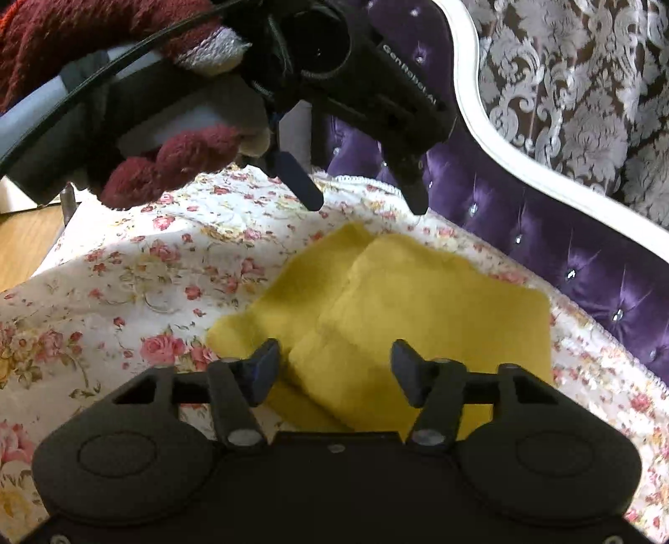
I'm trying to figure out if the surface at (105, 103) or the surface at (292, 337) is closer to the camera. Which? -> the surface at (105, 103)
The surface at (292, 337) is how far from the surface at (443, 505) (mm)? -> 148 mm
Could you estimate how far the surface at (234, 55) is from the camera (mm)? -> 84 mm
